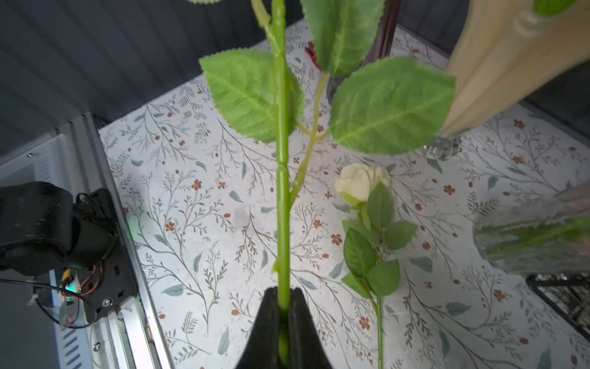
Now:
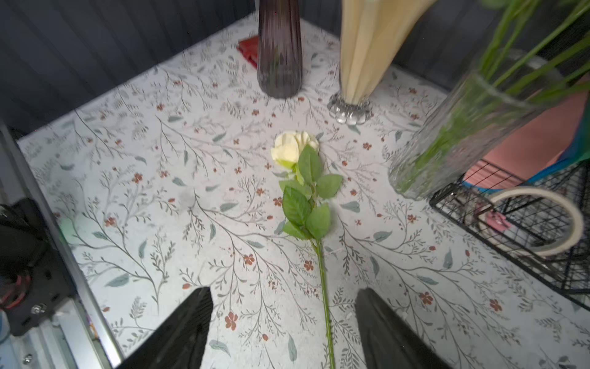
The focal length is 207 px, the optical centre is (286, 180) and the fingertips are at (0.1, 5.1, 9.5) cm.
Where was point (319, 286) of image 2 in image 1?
[374, 351]
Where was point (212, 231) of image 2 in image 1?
[264, 258]
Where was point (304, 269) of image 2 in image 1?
[358, 326]
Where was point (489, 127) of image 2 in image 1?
out of view
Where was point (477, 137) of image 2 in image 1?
out of view
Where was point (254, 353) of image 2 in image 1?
out of view
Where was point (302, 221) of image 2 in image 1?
[363, 272]
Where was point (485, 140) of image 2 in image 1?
out of view
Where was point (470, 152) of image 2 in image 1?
out of view
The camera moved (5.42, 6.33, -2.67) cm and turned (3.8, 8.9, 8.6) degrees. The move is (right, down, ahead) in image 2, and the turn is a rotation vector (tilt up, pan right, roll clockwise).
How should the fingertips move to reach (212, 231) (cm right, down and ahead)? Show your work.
Match in image 1: (264, 258)
Lens distortion: small
With the camera's turn undone = (264, 258) rotated by (-3.8, -8.9, -8.6) degrees = (243, 281)
Parallax in y = 281 − 231 = 50 px
Pixels from centre = 281 − 180 = 101 px
Depth = (focal length × move down − pixels from centre × move ahead) / parallax = (207 × 6.33 − 101 × (-2.67)) / 50 = (1310.31 − (-269.67)) / 50 = 1579.98 / 50 = 31.6 cm
Right of the camera ≈ -11.2 cm
Down from the camera ≈ 7.2 cm
Offset = (right, down, depth) − fingertips = (-11.2, 7.2, 31.6) − (0.1, 5.1, 9.5) = (-11.3, 2.1, 22.1) cm
Would the fingertips close on that exact spot? no
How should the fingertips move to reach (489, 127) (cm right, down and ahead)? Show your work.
Match in image 1: out of view, so can't triangulate
Depth by eye ≈ 20.3 cm
Right of the camera ≈ 20.0 cm
Down from the camera ≈ -4.9 cm
Offset = (right, down, depth) − fingertips = (20.0, -4.9, 20.3) − (0.1, 5.1, 9.5) = (19.9, -10.0, 10.8) cm
Would the fingertips close on that exact spot? no
